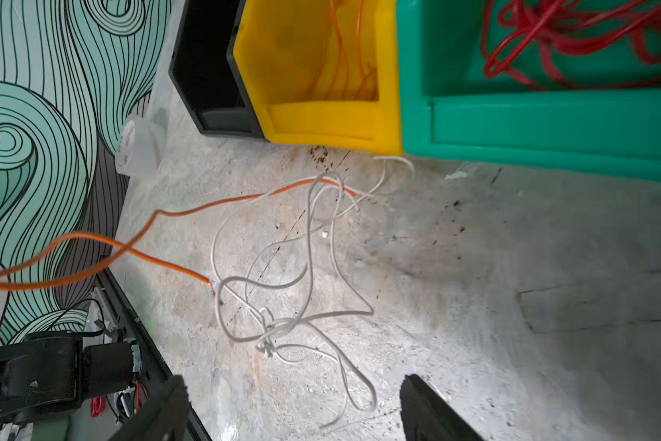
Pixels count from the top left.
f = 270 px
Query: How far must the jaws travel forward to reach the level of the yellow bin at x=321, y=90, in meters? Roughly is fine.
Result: Estimated 0.20 m.
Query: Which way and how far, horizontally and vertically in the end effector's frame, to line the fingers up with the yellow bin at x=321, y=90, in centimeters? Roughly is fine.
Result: It's 3 cm to the right and 9 cm up.
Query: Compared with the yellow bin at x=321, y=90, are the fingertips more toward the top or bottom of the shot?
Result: The fingertips are nearer the bottom of the shot than the yellow bin at x=321, y=90.
